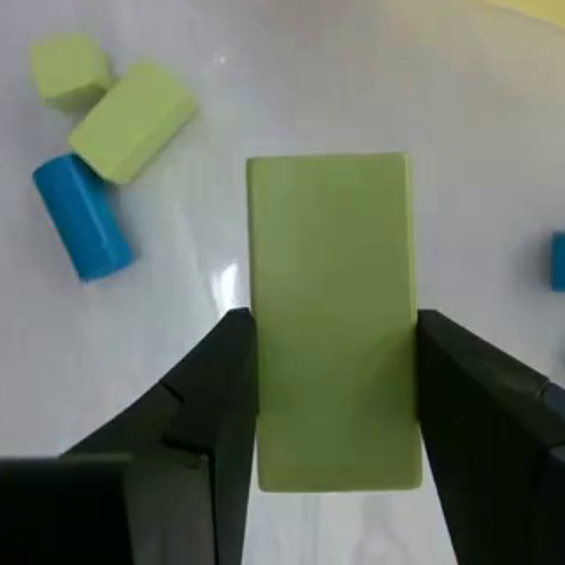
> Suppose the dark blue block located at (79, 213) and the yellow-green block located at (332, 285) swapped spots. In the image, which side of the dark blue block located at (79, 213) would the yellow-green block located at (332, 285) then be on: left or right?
left
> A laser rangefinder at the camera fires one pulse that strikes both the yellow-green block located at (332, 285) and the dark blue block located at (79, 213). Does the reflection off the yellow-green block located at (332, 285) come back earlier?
yes
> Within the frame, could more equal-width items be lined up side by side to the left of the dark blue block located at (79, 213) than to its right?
no
